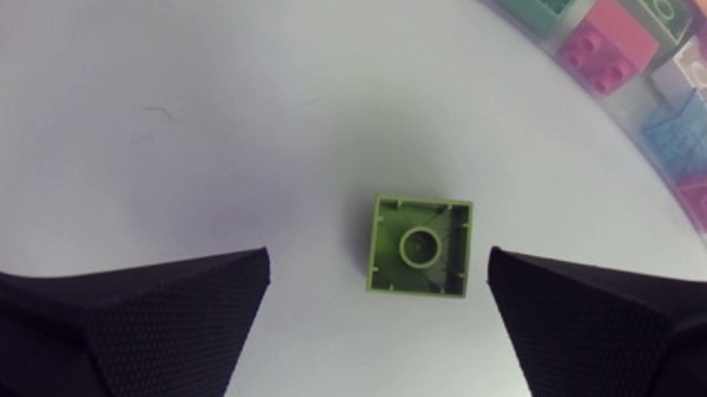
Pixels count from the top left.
[request] Does a 1.9 inches opening suffice to grasp the green brick at [419, 245] across its width?
[reply] yes
[request] What depth would a depth sensor at the camera report for the green brick at [419, 245], in inches? Leave out the unit.
[reply] 4.8
